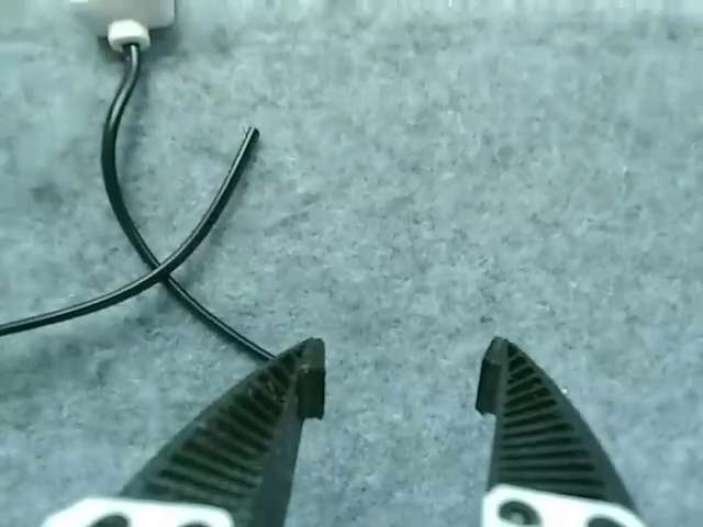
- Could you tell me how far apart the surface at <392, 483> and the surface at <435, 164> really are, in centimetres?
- ~10.2 centimetres.
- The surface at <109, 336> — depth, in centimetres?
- ~15.0 centimetres.
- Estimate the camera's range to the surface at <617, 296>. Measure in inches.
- ~6.5 inches.
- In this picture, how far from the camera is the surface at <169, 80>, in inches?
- ~6.3 inches.
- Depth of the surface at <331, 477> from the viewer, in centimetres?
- ~15.1 centimetres.
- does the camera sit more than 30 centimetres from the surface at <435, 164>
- Nope.
